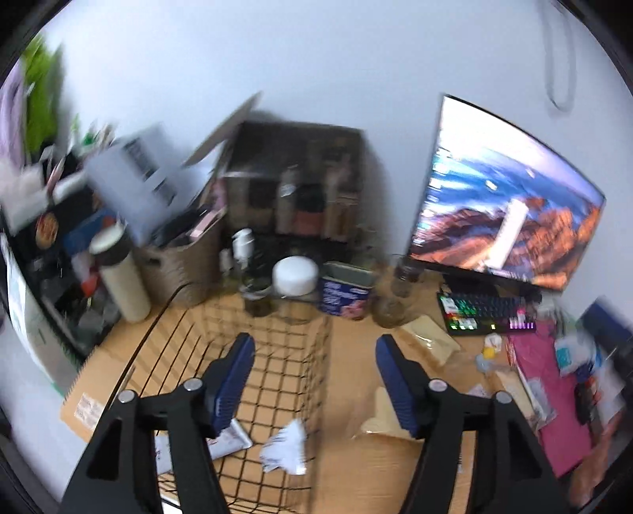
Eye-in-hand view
Question: Where along the depth axis is the point at (499, 167), counting from the camera? Roughly is fine. Say it as you would aloud.
Answer: thirty centimetres

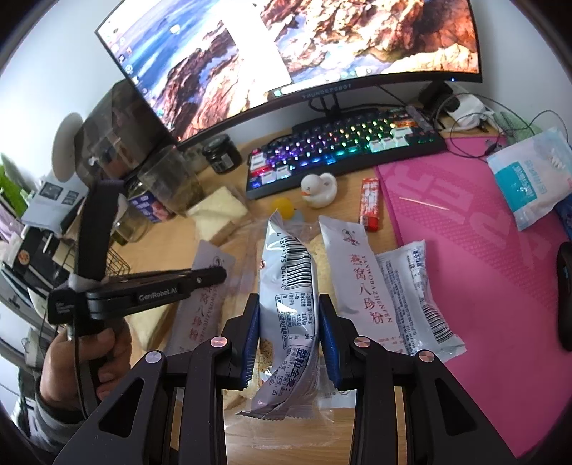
Question: Where along the depth axis is the point at (265, 303), counting from the camera? Roughly is fine. Say it as you would aloud.
Answer: twelve centimetres

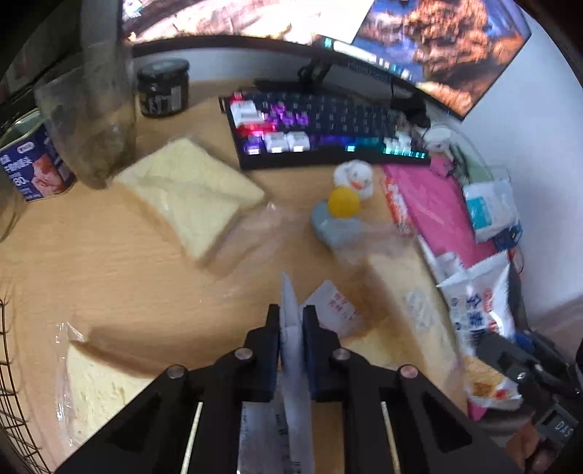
Question: Where along the depth axis is the point at (139, 328), counting from the camera? Roughly is fine. Say it as you would aloud.
Answer: twelve centimetres

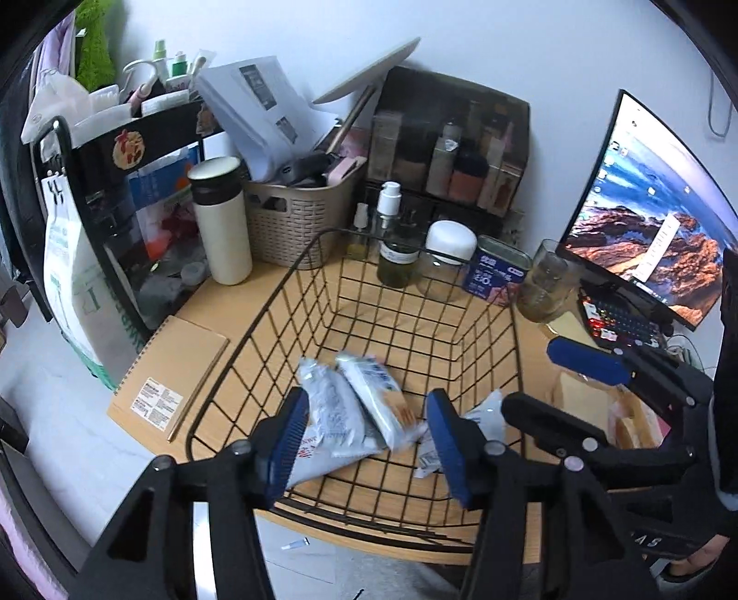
Question: Where along the depth axis is the point at (239, 469), counting from the camera? Roughly is fine. Say it as you would aloud.
Answer: seven centimetres

